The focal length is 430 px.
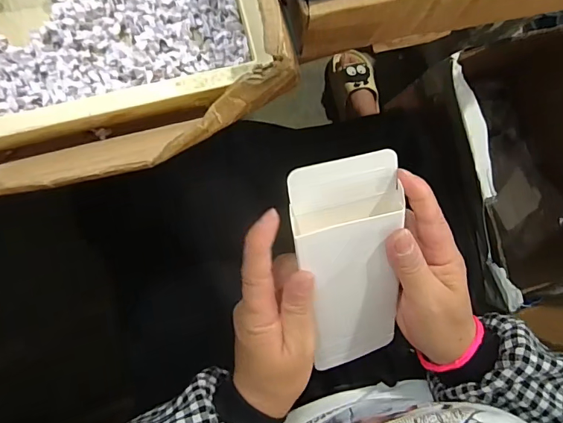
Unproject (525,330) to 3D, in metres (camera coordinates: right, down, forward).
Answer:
(0.176, 0.086, 0.292)

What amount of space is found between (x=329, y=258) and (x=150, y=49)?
0.522 feet

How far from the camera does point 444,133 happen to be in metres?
0.734

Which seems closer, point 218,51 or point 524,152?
point 218,51

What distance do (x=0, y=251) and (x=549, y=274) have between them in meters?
1.250

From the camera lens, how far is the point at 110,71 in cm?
24.8

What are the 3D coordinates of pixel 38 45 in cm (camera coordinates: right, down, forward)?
(-13.1, -9.0, 24.5)

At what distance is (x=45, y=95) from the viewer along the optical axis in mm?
245

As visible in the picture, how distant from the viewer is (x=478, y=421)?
232 mm

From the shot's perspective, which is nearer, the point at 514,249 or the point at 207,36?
the point at 207,36

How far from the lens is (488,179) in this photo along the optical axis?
0.657m

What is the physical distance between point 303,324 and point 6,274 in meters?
1.134

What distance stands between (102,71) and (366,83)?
783 mm

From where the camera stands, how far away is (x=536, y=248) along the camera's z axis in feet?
2.568

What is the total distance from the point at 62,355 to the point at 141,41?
113.5 centimetres

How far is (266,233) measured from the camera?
250 mm

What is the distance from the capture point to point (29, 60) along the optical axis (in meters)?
0.245

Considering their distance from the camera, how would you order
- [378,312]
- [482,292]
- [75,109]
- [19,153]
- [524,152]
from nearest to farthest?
[75,109], [19,153], [378,312], [482,292], [524,152]

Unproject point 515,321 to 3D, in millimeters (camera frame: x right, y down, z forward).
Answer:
(177, 83, 306)

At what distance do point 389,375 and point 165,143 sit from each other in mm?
267

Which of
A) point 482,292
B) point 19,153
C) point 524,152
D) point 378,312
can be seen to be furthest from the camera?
point 524,152

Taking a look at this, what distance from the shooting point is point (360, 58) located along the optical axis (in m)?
0.979

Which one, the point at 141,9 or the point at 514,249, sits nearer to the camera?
the point at 141,9
